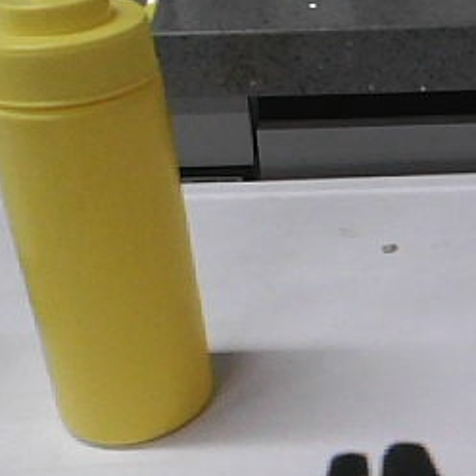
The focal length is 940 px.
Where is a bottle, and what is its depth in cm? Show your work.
Position in the image: (62, 58)
Endpoints: (1, 188), (174, 150)
Span in the image = √((174 − 1)² + (188 − 150)²) = 177 px
Actual span ≈ 5.9 cm
Distance from the camera = focal length × actual span ÷ span in the image = 940 × 5.9 ÷ 177 = 31.3 cm
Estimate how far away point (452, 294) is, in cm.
46.8
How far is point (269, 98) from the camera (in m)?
0.587
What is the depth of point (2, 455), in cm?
37.6
